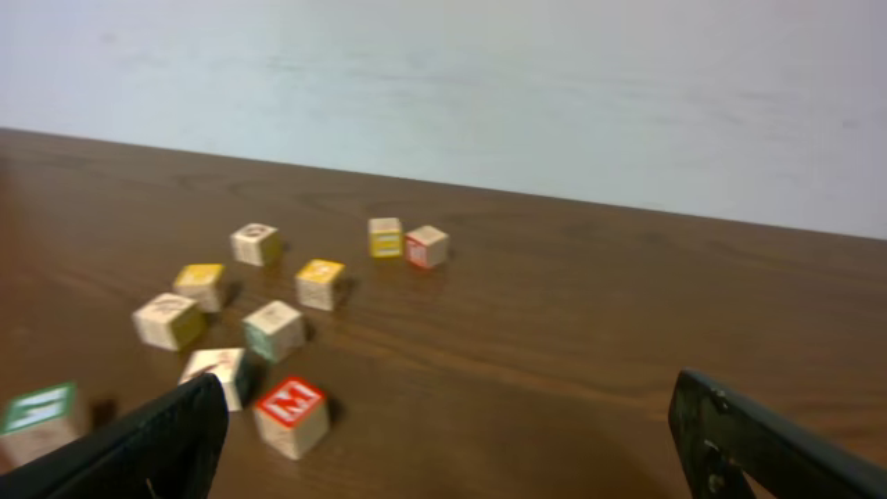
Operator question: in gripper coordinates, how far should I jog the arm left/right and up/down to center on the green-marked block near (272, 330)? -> 4.7 inches to the left, 4.5 inches down.
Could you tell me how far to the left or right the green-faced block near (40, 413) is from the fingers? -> 9.0 inches to the left.
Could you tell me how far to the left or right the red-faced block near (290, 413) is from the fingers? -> 3.4 inches to the left.
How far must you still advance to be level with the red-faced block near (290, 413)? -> Around 4.9 inches.
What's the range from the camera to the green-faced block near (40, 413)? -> Around 10.0 inches.
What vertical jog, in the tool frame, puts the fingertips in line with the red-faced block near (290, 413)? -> 4.9 inches down.
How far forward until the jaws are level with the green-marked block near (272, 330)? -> Around 7.6 inches.
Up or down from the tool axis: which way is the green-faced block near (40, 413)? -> Down.
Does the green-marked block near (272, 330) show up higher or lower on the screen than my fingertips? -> Higher.
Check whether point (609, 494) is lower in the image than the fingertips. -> Yes.
